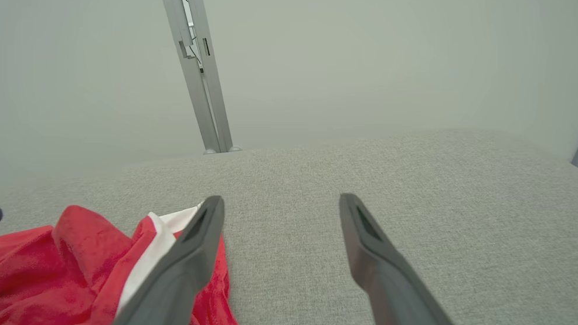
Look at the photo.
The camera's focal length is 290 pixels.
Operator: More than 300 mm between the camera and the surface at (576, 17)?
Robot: Yes
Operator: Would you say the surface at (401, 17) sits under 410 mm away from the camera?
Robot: No
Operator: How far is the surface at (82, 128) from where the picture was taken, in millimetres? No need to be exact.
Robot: I'd estimate 710 mm.
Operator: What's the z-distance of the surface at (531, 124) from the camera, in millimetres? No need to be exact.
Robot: 737 mm or so.
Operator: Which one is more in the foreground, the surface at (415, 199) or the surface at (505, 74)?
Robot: Pretty sure it's the surface at (415, 199).
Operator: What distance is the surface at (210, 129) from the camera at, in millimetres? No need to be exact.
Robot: It's about 727 mm away.
